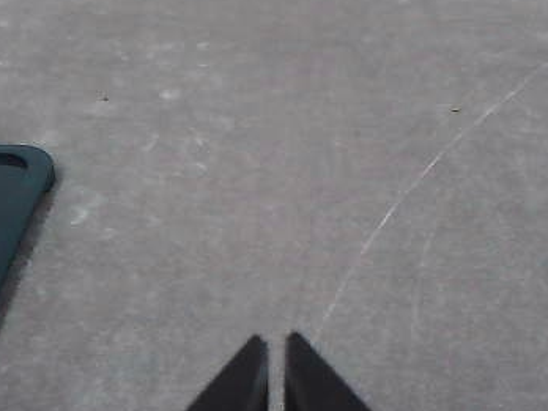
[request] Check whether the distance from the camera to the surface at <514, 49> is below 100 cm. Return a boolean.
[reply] True
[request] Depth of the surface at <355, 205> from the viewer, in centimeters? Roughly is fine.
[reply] It's roughly 37 cm from the lens.
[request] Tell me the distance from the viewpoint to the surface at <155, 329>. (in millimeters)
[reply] It's about 288 mm away.
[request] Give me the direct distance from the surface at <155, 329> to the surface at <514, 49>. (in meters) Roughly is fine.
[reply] Around 0.40 m, point to point.
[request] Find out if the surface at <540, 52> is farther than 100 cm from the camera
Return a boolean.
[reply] False
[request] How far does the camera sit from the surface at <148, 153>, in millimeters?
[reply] It's about 401 mm away.
